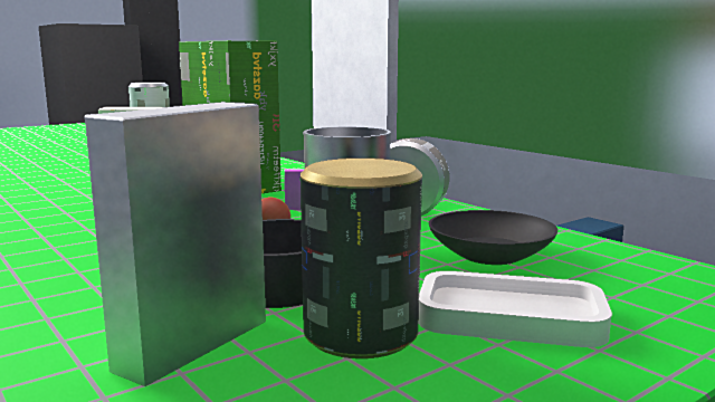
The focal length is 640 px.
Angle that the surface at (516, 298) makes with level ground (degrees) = 0 deg
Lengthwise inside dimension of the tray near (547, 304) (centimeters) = 10.8 cm
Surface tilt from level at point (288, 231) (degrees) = 85 deg
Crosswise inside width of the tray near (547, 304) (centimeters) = 5.9 cm
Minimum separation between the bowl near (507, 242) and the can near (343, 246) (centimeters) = 10.8 cm
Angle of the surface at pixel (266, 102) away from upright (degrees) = 0 deg
